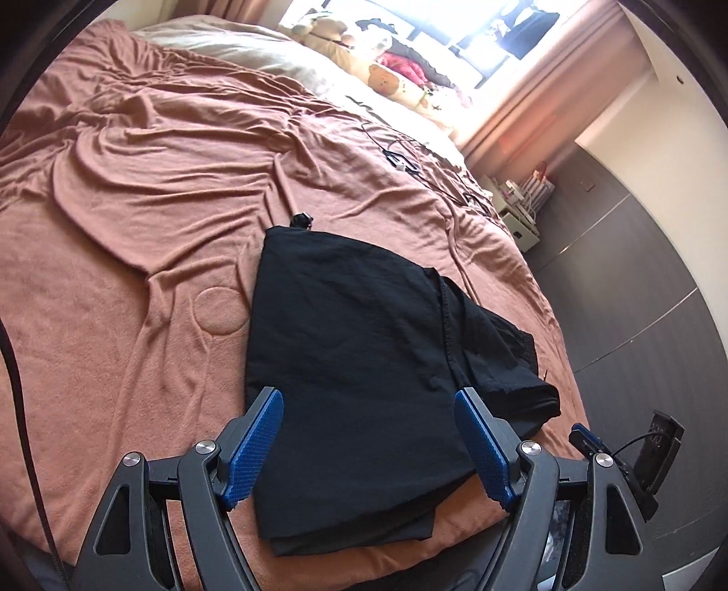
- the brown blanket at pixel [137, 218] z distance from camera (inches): 8.6
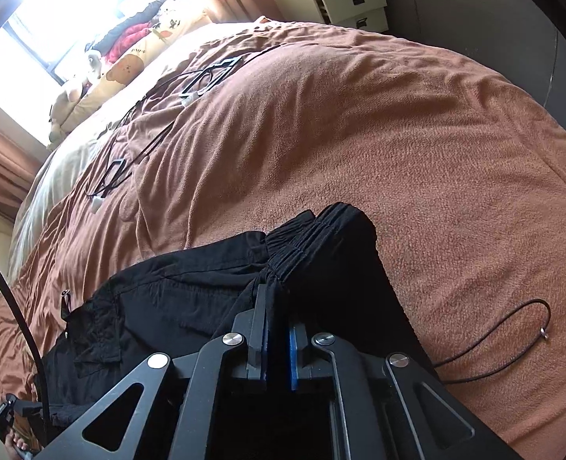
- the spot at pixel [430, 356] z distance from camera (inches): 4.9
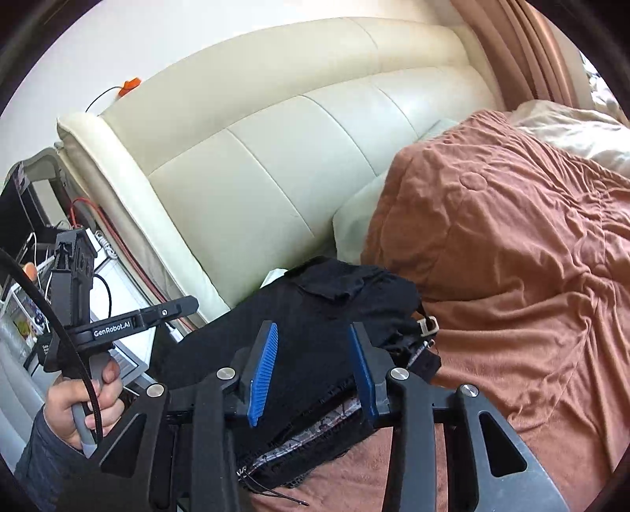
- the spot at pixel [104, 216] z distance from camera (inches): 12.6
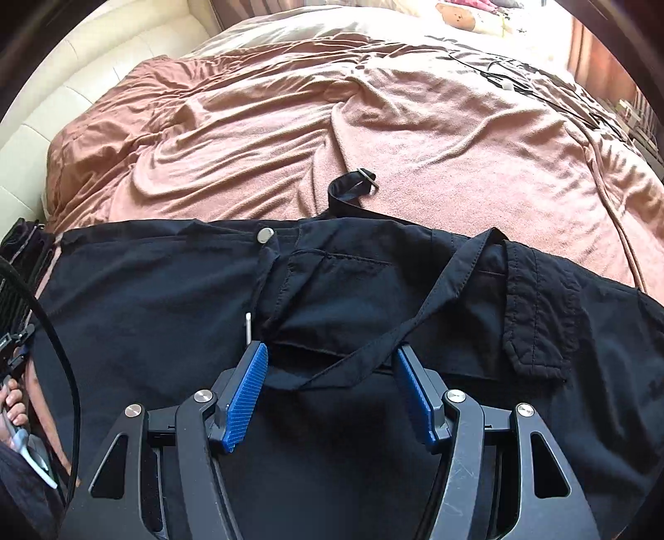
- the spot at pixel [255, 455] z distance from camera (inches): 4.3
